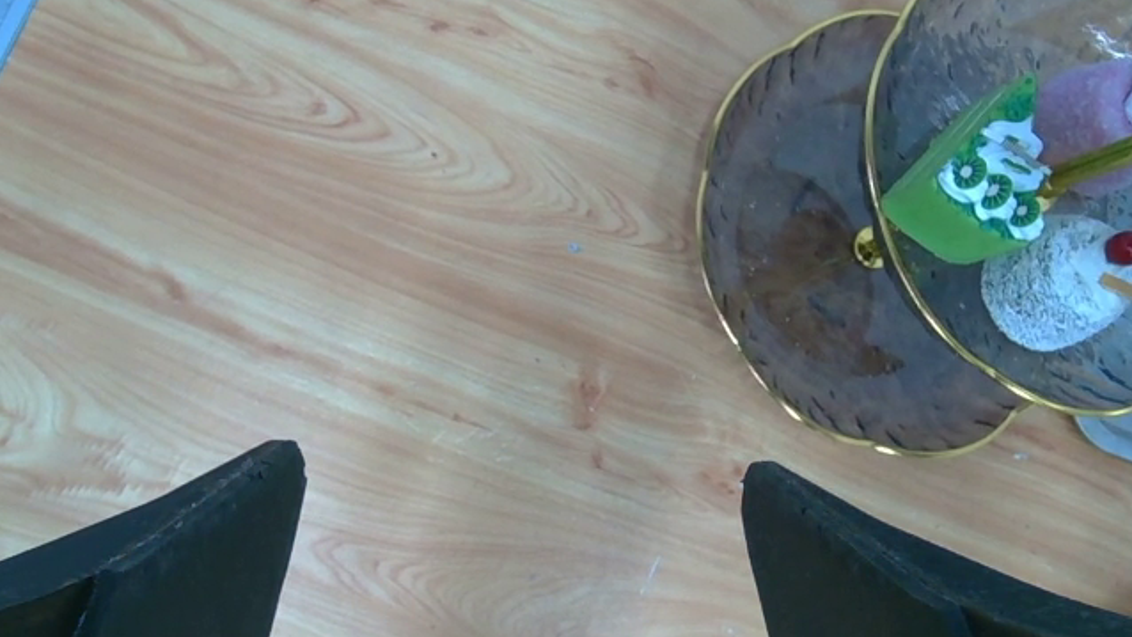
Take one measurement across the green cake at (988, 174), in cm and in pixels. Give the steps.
Real span: about 5.0 cm
Edge pixels: (945, 132), (1042, 228)
Span in the image = sqrt((1042 - 945)^2 + (228 - 132)^2) = 136 px
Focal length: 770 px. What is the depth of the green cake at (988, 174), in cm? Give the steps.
Depth = focal length * real span / span in the image = 770 * 5.0 / 136 = 28.3 cm
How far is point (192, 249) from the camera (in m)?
0.370
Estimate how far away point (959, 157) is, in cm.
27.7
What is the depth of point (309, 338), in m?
0.377
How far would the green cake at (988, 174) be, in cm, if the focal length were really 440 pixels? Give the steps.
Depth = focal length * real span / span in the image = 440 * 5.0 / 136 = 16.2 cm
